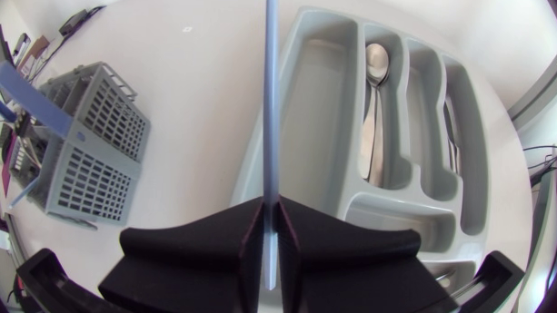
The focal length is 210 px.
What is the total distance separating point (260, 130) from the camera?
173 millimetres

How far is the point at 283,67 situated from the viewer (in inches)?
7.56

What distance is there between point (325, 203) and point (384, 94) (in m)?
0.168

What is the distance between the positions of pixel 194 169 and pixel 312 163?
12.6 centimetres

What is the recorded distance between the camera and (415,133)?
219 mm

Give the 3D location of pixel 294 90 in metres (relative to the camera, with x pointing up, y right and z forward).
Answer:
(0.081, 0.020, 0.245)

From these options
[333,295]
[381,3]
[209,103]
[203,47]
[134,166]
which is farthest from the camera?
[381,3]

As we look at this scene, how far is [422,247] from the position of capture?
0.518 feet

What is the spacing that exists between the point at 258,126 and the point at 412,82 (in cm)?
24.6

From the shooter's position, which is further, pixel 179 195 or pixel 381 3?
pixel 381 3

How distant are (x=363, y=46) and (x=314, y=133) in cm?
12.2

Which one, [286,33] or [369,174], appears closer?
[369,174]

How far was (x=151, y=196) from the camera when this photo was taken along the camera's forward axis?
201 millimetres

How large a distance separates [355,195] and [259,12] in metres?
0.366

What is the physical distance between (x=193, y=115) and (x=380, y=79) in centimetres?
25.0

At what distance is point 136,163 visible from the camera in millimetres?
203

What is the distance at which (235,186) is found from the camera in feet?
0.529

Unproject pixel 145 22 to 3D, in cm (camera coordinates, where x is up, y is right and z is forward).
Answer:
(32.9, -32.7, 35.0)

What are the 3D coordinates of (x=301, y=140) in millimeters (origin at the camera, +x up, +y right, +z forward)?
(17, 24, 221)

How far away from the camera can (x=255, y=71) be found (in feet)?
0.861

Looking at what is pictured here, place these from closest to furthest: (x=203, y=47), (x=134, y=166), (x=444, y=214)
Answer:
1. (x=444, y=214)
2. (x=134, y=166)
3. (x=203, y=47)

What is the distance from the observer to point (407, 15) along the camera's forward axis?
1.134 ft

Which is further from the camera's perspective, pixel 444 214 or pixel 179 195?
pixel 179 195
